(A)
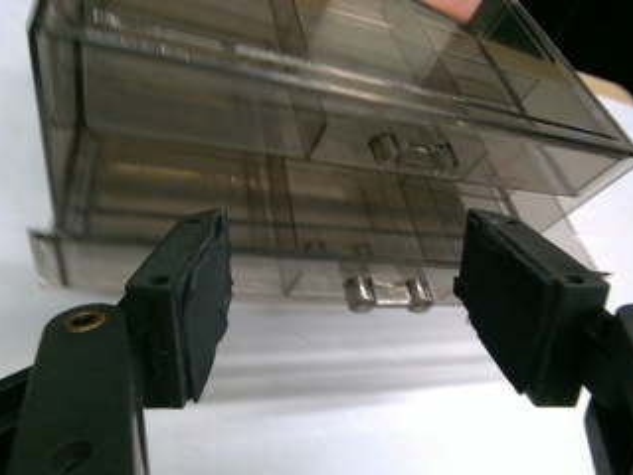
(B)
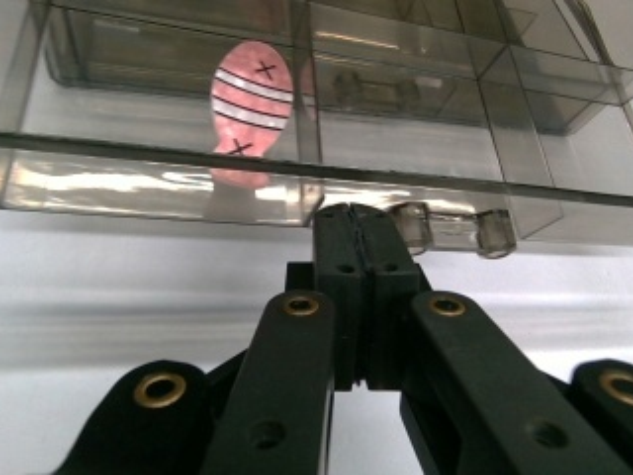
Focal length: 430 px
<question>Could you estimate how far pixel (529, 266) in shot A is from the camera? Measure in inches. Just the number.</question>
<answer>3.2</answer>
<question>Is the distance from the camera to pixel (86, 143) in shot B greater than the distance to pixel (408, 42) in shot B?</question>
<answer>no</answer>
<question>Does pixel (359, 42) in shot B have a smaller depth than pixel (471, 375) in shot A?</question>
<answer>yes</answer>
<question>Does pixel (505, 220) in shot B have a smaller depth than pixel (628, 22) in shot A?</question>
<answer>yes</answer>
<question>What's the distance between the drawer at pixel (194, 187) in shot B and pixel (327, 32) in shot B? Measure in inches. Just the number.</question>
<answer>3.7</answer>
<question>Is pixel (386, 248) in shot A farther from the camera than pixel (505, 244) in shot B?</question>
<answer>yes</answer>
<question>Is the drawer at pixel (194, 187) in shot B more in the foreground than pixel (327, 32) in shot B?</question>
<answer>yes</answer>
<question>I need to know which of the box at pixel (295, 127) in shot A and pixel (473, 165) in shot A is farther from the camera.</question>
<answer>pixel (473, 165) in shot A</answer>
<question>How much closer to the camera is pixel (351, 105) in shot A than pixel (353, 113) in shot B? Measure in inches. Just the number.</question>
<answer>1.6</answer>
